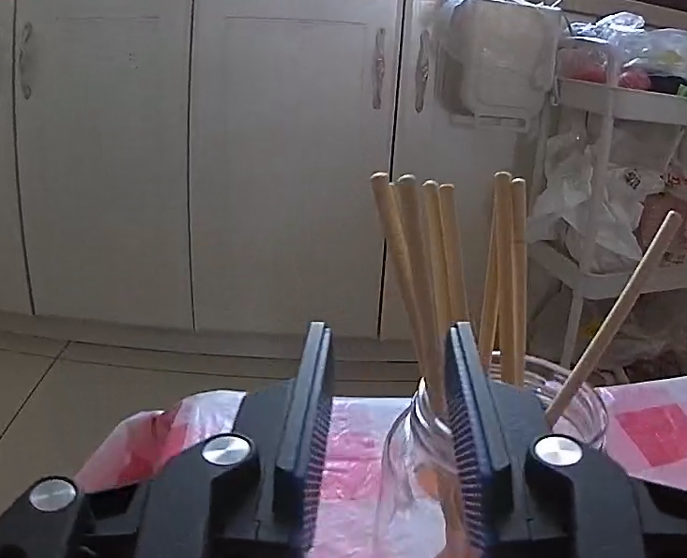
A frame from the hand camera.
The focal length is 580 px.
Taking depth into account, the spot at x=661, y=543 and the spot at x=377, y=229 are 1022 mm apart.
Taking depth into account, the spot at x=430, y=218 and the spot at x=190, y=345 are 1077 mm apart.
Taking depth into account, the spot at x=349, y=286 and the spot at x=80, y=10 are 738 mm apart.
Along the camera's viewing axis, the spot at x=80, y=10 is 899 mm out.
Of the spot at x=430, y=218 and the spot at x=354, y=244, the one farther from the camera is the spot at x=354, y=244.
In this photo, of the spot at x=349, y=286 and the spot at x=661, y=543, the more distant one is the spot at x=349, y=286.
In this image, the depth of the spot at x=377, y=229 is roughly 1079 mm.
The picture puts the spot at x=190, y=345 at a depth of 1185 mm.
